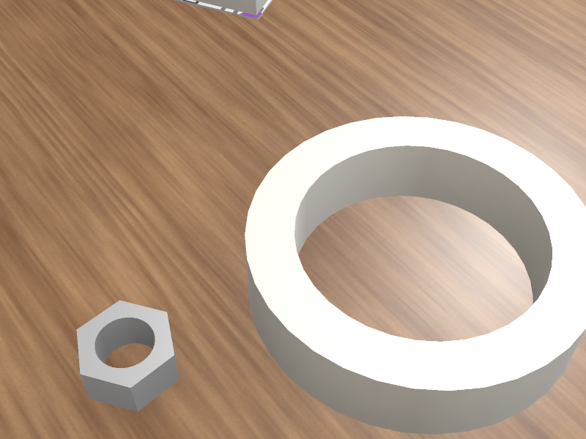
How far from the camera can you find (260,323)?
0.232m

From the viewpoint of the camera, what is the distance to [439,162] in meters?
0.264

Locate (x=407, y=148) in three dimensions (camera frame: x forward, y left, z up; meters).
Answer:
(0.261, -0.038, 0.023)

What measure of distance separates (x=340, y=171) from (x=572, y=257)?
7.7cm

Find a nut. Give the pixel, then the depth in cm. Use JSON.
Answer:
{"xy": [118, 334], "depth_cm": 23.1}

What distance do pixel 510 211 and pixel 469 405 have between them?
0.076 m

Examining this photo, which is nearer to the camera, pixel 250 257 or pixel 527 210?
pixel 250 257

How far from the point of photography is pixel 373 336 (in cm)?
21.0

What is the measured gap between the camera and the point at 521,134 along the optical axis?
300 millimetres

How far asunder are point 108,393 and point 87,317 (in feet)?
0.108

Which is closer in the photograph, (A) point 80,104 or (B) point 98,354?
(B) point 98,354

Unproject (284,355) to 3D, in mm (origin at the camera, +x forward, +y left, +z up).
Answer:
(223, 2, -39)

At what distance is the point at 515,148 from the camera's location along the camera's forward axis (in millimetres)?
259

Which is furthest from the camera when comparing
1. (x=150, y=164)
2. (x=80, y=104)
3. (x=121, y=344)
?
(x=80, y=104)

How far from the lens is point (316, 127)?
301 millimetres

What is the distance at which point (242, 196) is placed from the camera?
10.90 inches

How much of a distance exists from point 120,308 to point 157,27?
15.9 cm

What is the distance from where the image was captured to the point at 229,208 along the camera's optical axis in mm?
273
